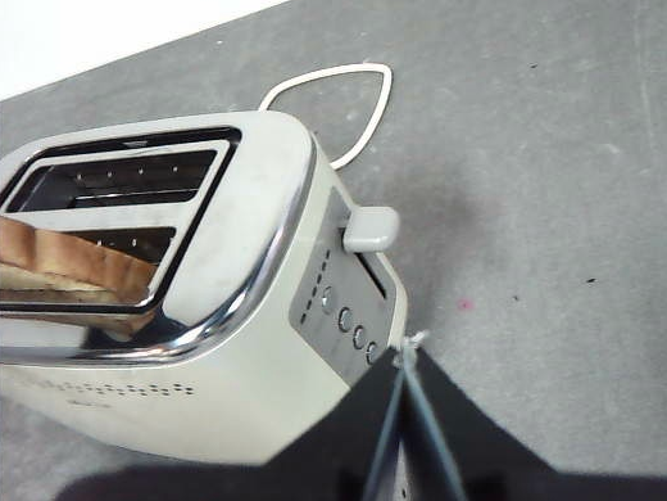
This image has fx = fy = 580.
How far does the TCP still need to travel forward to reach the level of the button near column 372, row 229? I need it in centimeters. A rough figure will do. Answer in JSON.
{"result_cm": 18}
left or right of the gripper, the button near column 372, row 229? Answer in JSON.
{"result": "left"}
